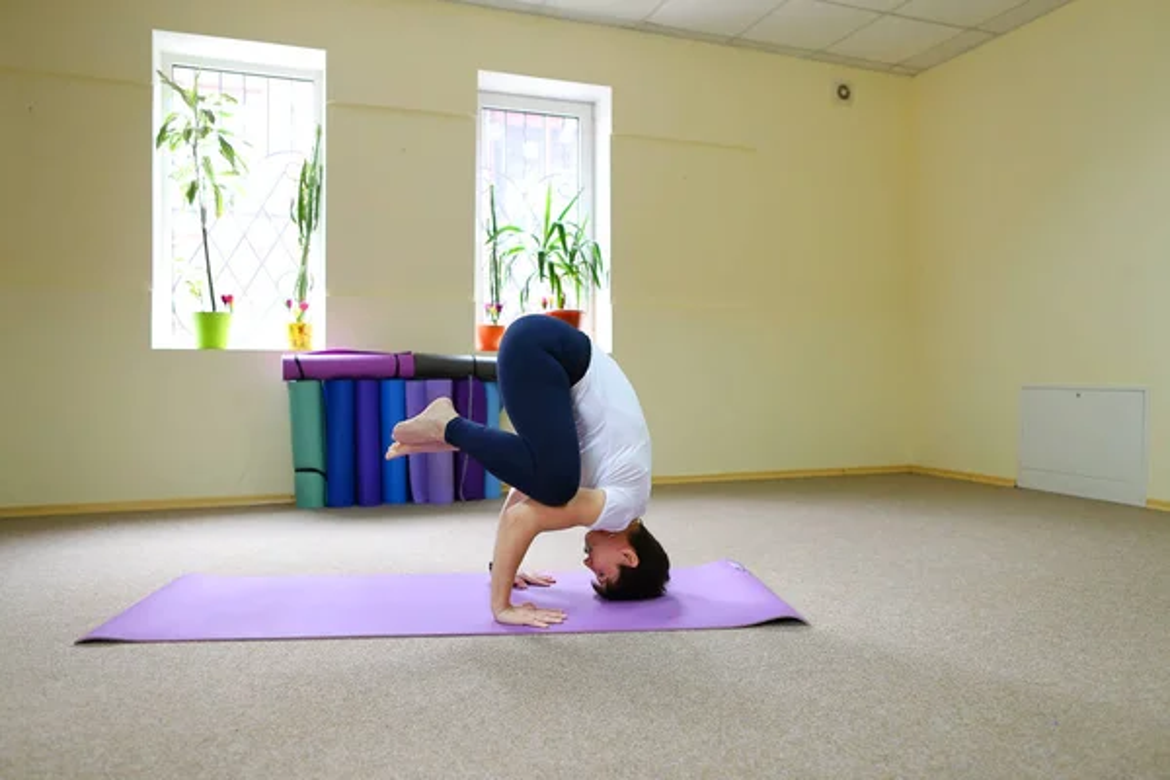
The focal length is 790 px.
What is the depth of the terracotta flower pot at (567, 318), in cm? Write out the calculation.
Edges: (546, 312), (580, 327)
Physical size ≈ 20.3 cm
Size in the image = √((580 - 546)² + (327 - 312)²) = 37 px
Distance from the camera = focal length · physical size / size in the image = 790 · 20.3 / 37 = 433.4 cm
